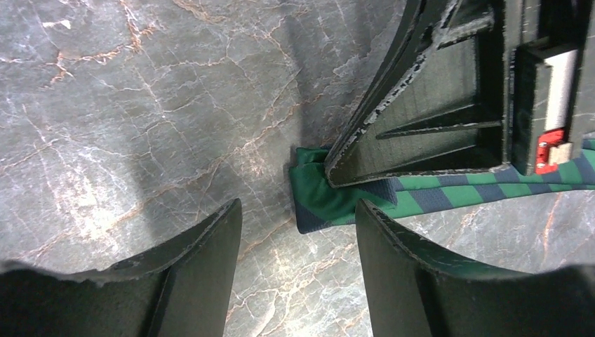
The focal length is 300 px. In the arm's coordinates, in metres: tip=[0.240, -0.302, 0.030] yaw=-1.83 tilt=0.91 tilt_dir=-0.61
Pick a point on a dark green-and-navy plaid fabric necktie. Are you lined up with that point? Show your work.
Dark green-and-navy plaid fabric necktie: pixel (405, 196)
Where the gripper would land if lowered vertically: (283, 201)
Gap right in the image ≈ 0.080 m
Gap up in the image ≈ -0.001 m
Image right, in the arm's axes = (cos(yaw), sin(yaw)) = (cos(-1.83), sin(-1.83)) = (-0.256, -0.967)
Image up, in the arm's axes = (-sin(yaw), cos(yaw)) = (0.967, -0.256)
Move = gap right * image right + gap up * image up = 0.080 * (-0.256, -0.967) + (-0.001) * (0.967, -0.256) = (-0.021, -0.077) m
Target = tip + move = (0.240, -0.302) + (-0.021, -0.077) = (0.219, -0.379) m
Length of the move = sqrt((-0.021)^2 + (-0.077)^2) = 0.080 m
Lined up (within 0.02 m)? 0.080 >= 0.02, so no
